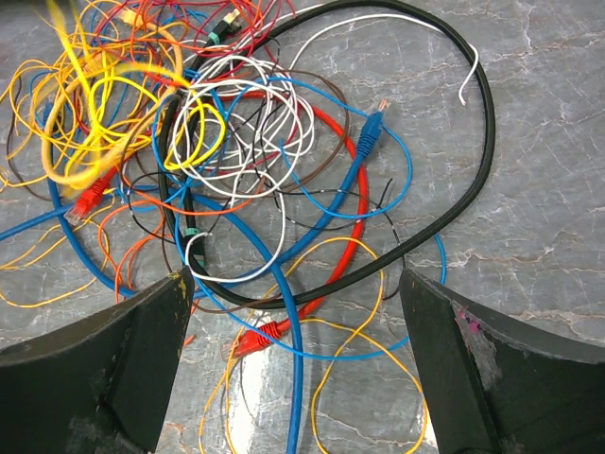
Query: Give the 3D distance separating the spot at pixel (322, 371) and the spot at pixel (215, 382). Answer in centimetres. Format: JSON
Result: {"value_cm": 7.5}
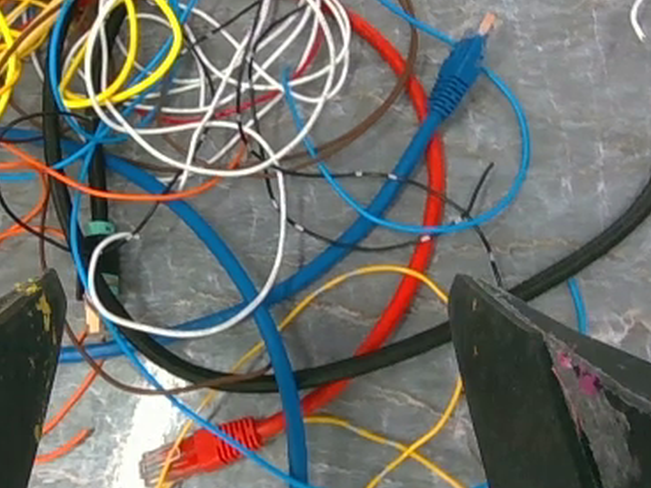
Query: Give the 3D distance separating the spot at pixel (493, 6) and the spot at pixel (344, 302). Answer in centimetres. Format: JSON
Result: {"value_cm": 13.8}
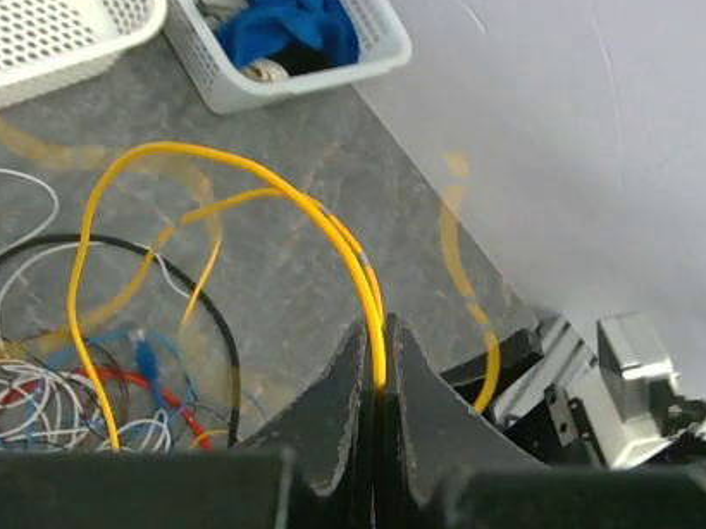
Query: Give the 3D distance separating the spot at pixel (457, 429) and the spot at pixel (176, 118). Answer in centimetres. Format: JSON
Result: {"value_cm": 65.6}
